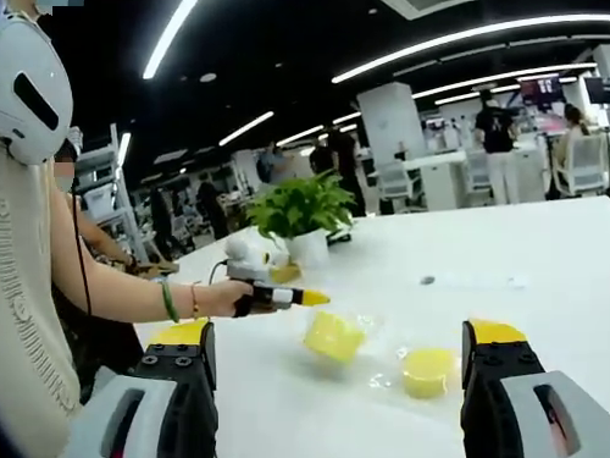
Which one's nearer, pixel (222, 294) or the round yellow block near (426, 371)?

the round yellow block near (426, 371)

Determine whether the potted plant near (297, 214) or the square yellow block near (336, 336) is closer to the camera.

the square yellow block

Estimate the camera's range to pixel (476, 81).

about 4.426 m

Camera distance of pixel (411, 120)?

about 5.165 m

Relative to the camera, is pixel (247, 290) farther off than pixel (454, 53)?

no

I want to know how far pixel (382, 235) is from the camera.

about 1.011 m

